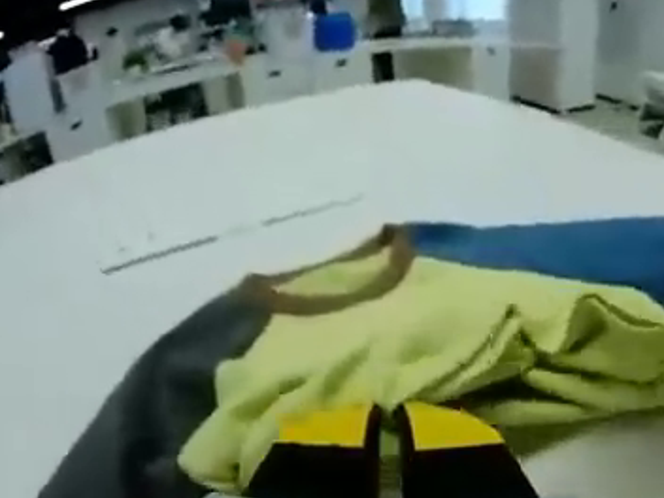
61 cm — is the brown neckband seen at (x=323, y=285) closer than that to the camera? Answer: Yes.
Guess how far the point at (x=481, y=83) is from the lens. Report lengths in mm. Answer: 2780 mm.
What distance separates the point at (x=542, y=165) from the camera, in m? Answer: 0.452 m.
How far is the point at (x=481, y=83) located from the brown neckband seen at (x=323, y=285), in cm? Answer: 304.5 cm.
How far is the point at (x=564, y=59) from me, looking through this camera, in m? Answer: 3.136 m.
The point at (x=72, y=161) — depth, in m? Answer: 0.797 m.
